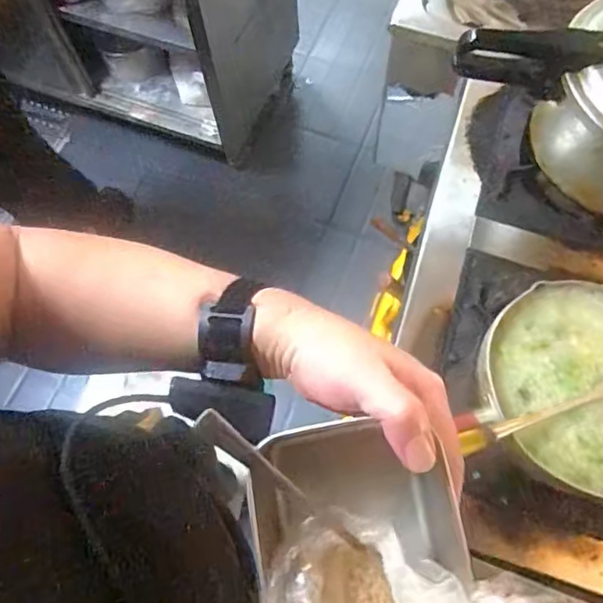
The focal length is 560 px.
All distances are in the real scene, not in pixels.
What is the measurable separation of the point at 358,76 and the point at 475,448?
4.376 feet

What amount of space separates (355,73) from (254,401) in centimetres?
145.3

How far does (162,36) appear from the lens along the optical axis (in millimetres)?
1263

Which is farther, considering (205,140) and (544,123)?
(205,140)

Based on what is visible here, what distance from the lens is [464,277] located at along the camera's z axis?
2.316 feet

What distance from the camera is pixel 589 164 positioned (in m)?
0.67

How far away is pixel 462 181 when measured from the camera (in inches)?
29.54

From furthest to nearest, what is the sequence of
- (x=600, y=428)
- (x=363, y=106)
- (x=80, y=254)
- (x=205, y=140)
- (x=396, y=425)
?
(x=363, y=106) → (x=205, y=140) → (x=600, y=428) → (x=80, y=254) → (x=396, y=425)

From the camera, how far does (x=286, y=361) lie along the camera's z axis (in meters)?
0.36

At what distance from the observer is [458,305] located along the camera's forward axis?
69.9 centimetres

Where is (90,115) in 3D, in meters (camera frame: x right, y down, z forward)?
(-0.624, -0.556, 1.618)

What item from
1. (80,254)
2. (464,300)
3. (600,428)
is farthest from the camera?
(464,300)

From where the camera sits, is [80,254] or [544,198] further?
[544,198]

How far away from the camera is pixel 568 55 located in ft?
1.97

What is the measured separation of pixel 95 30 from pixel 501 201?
1083 millimetres

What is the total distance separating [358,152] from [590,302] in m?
1.09

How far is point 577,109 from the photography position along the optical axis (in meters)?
0.63

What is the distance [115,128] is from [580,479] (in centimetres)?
153.0

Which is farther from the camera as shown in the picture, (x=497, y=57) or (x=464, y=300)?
(x=464, y=300)

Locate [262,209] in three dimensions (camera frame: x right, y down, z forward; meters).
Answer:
(-0.114, -0.279, 1.653)

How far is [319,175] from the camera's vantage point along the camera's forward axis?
163.3 centimetres

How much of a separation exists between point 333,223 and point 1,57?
3.233ft

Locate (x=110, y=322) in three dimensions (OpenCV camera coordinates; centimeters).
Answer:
(-12.5, 1.2, 37.4)
